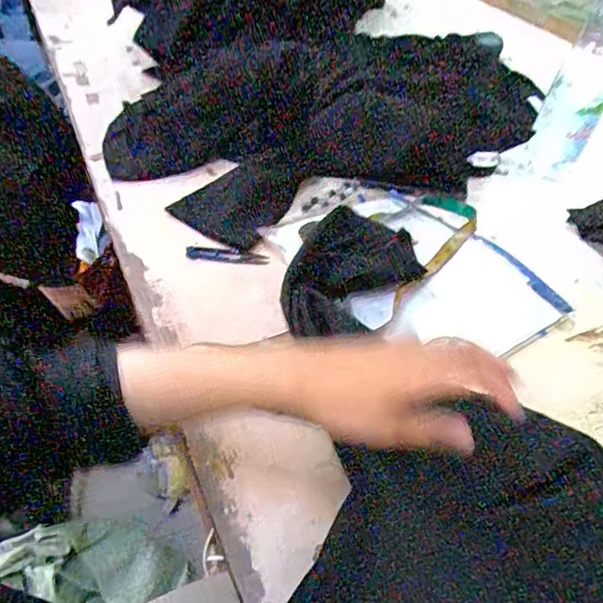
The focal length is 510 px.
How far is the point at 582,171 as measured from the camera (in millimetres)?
809

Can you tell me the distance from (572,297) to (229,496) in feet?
1.60

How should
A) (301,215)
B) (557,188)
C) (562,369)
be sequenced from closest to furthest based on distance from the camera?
(562,369), (301,215), (557,188)

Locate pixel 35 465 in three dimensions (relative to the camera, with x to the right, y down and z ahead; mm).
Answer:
(-203, 125, 368)

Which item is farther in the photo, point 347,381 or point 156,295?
point 156,295

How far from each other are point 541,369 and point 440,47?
2.335ft

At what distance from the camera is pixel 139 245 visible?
711 mm

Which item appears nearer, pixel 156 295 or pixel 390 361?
pixel 390 361

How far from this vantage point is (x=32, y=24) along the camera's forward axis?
51.46 inches

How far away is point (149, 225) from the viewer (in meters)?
0.72

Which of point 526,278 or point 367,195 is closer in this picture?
point 526,278

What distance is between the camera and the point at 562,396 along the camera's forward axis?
0.53 m

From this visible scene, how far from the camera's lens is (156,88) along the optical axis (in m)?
0.97

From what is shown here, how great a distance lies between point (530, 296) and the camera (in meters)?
0.63

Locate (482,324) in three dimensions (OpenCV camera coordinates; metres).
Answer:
(0.206, 0.028, 0.593)

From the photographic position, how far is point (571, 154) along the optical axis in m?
0.82

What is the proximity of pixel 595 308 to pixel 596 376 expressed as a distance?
11.7cm

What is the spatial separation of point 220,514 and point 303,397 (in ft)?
0.51

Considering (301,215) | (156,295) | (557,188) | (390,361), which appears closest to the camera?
(390,361)

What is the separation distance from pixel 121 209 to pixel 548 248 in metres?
0.60

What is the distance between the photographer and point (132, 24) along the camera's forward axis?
1.01m

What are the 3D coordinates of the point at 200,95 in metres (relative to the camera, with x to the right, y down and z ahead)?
(-0.154, -0.306, 0.799)

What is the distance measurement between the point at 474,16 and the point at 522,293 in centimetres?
118.4
